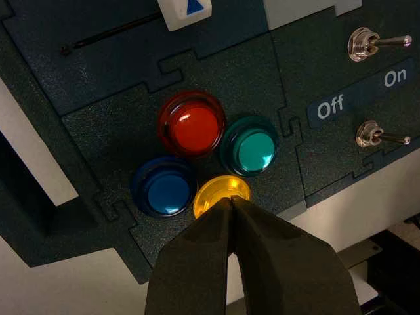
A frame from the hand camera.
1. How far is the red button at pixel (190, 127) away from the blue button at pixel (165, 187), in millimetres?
31 mm.
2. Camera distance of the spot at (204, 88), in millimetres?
129 mm.
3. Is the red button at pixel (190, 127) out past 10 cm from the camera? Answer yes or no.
Yes.
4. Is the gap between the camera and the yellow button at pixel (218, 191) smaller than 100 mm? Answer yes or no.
No.
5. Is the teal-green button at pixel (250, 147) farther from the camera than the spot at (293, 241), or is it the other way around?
The teal-green button at pixel (250, 147).
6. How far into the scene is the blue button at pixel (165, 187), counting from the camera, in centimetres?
13.0 cm.
